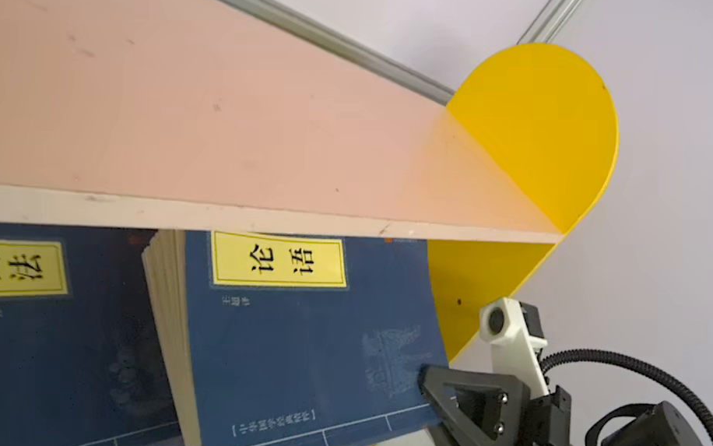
Q1. Camera-wise, the spot at pixel (263, 334) or the spot at pixel (470, 270), which is closer?
a: the spot at pixel (470, 270)
b: the spot at pixel (263, 334)
A1. b

Q2. which is nearer, the spot at pixel (551, 196) or the spot at pixel (208, 157)
a: the spot at pixel (208, 157)
b: the spot at pixel (551, 196)
A2. a

Q3. In this picture, how far from the camera is the spot at pixel (245, 370)?
a: 27.9 cm
b: 39.1 cm
c: 54.7 cm
d: 19.9 cm
A3. a

Q4. Depth to the spot at pixel (79, 87), please.
a: 2.4 cm
b: 20.2 cm
c: 4.9 cm
d: 10.0 cm
A4. b

